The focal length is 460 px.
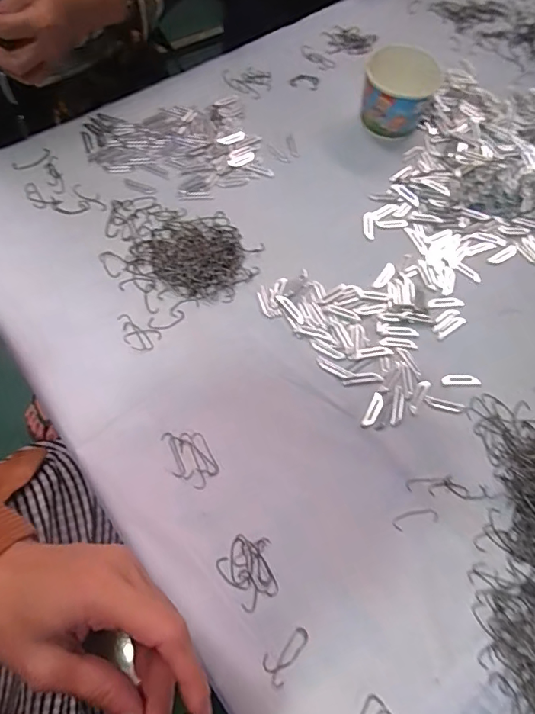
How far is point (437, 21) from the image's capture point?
0.737 meters

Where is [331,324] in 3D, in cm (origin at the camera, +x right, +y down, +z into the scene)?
(6.9, -3.5, 49.1)

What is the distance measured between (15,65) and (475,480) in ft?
2.034

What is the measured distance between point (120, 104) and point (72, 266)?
26.5cm

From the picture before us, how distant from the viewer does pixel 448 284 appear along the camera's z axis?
52.6cm

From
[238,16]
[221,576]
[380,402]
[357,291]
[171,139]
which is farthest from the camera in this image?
[238,16]

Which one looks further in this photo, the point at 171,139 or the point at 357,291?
the point at 171,139

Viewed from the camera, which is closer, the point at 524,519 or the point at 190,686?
the point at 190,686

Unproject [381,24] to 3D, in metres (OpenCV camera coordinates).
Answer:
(0.183, -0.535, 0.725)

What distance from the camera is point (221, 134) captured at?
1.919 ft

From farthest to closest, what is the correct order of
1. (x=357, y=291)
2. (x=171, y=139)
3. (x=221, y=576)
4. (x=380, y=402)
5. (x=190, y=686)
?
1. (x=171, y=139)
2. (x=357, y=291)
3. (x=380, y=402)
4. (x=221, y=576)
5. (x=190, y=686)

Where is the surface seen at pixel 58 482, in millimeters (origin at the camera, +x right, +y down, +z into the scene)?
(-215, 129, 466)

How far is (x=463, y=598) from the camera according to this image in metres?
0.395

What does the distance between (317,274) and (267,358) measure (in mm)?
119

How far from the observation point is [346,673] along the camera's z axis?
0.365 metres

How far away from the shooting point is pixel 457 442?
0.453 metres

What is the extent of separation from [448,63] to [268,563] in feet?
2.458

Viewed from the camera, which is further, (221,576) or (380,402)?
(380,402)

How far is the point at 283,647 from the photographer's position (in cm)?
37.0

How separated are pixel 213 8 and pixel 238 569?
1247 millimetres

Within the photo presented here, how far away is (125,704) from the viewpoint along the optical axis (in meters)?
0.236

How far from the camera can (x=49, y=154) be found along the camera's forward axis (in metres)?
0.555
